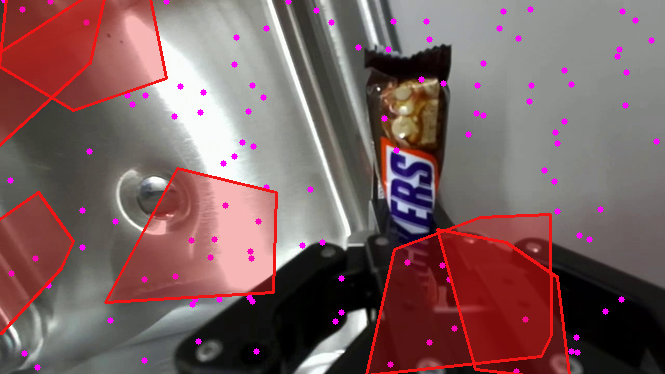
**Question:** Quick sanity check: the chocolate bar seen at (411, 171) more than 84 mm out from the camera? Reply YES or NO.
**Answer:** YES.

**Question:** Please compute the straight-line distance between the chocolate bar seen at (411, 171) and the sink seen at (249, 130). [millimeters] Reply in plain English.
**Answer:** Measured point to point, the chocolate bar seen at (411, 171) and the sink seen at (249, 130) are 212 mm apart.

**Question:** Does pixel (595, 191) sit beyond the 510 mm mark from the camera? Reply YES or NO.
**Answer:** NO.

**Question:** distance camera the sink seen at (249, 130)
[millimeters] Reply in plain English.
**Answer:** Measured from the camera, the sink seen at (249, 130) is 321 mm away.

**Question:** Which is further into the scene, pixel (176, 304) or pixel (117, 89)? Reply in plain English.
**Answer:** Between pixel (176, 304) and pixel (117, 89), the more distant from the lens is pixel (176, 304).

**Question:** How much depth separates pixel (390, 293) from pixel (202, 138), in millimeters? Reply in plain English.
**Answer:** The extra depth of pixel (202, 138) over pixel (390, 293) is 239 mm.

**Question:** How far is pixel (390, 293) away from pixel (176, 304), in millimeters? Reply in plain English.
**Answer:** As the crow flies, pixel (390, 293) to pixel (176, 304) is 343 mm.

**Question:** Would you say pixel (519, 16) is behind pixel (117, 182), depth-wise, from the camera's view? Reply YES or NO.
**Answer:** NO.

